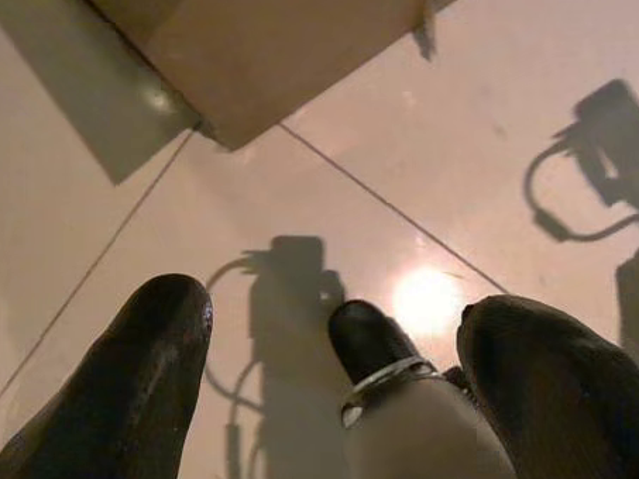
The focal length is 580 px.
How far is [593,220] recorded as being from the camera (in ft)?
2.001

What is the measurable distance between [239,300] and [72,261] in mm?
191

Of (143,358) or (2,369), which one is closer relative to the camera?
(143,358)

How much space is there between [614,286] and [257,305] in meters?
0.378

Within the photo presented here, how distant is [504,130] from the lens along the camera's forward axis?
0.623m

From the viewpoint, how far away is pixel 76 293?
63.3cm

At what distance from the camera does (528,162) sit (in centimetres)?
61.9

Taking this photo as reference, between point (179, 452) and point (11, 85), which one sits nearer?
point (179, 452)

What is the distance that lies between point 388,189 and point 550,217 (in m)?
0.173

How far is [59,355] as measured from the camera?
63.2 cm

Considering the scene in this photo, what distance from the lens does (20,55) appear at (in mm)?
661

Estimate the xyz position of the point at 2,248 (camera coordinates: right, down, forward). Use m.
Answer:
(-0.361, 0.011, 0.634)

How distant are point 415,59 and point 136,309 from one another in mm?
597

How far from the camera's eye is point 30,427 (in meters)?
0.062

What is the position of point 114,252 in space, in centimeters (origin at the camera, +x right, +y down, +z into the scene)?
(-23.1, 1.6, 63.4)

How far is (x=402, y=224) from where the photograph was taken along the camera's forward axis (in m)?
0.622
